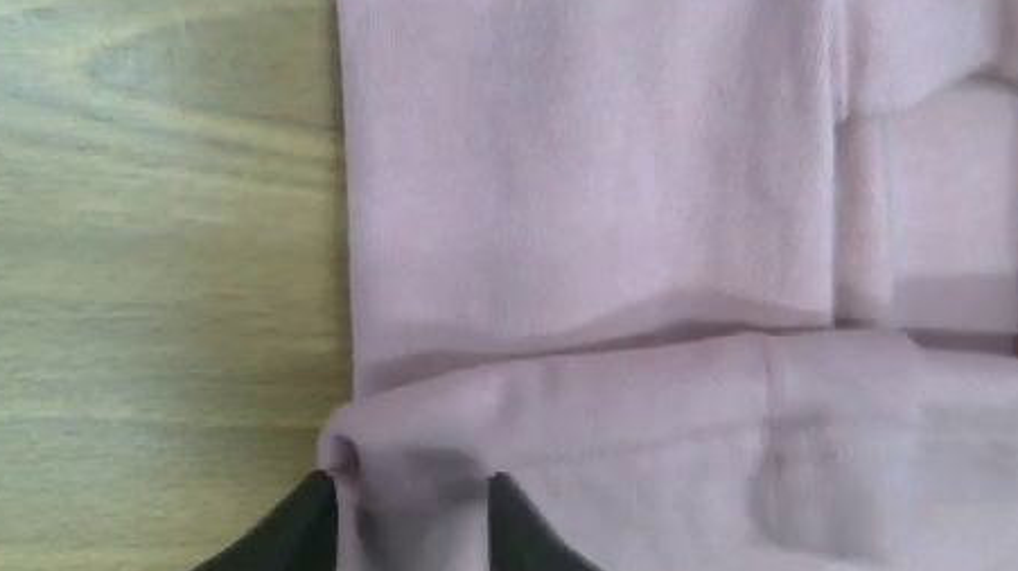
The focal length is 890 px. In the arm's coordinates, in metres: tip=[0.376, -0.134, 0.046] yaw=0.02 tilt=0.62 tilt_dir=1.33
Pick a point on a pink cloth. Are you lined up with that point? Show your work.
Pink cloth: at (705, 100)
Spot straight below the gripper: (400, 456)
Error right in the picture ≈ 0.060 m
Error up in the picture ≈ 0.062 m
Picture right, in the arm's axes = (cos(yaw), sin(yaw)) = (cos(0.02), sin(0.02)) = (1.000, 0.020)
Picture up, in the arm's axes = (-sin(yaw), cos(yaw)) = (-0.020, 1.000)
Move = error right × picture right + error up × picture up = 0.060 × (1.000, 0.020) + 0.062 × (-0.020, 1.000) = (0.059, 0.063) m
Target = tip + move = (0.376, -0.134) + (0.059, 0.063) = (0.435, -0.071) m
Length of the move = √(0.059² + 0.063²) = 0.086 m
Lined up (within 0.02 m)? 0.086 ≥ 0.02, so no
